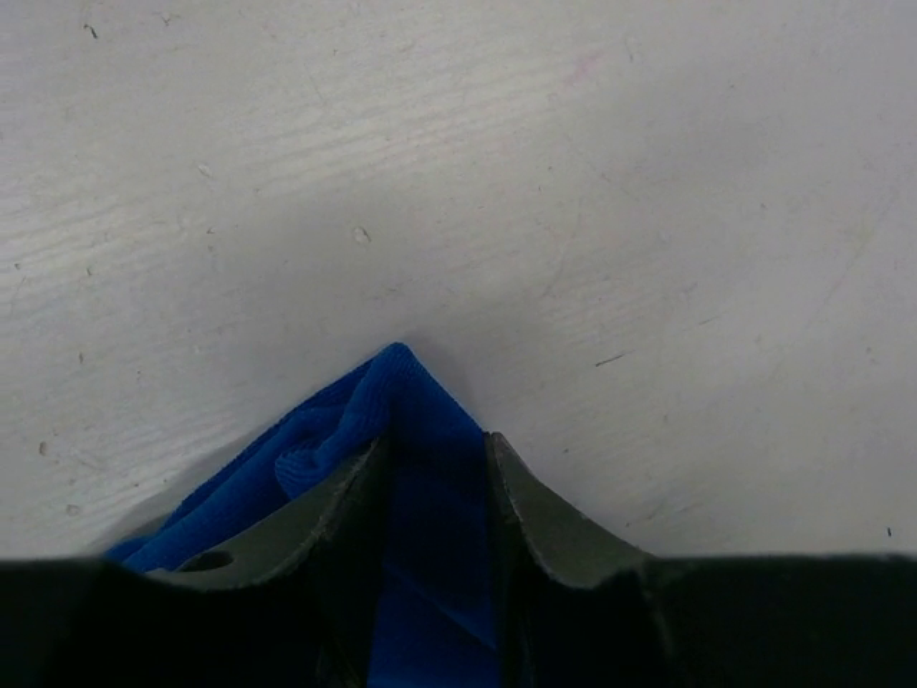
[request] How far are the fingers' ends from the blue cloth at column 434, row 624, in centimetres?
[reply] about 6.8cm
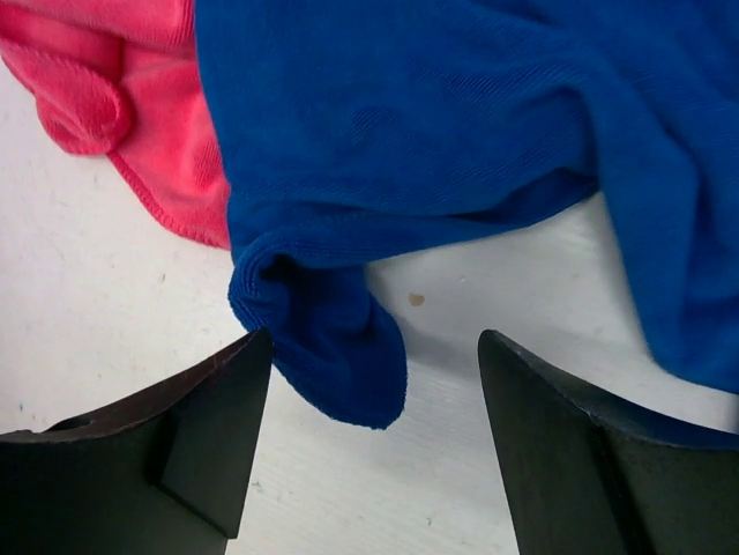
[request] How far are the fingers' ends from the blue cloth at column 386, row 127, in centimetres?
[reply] about 7.6cm
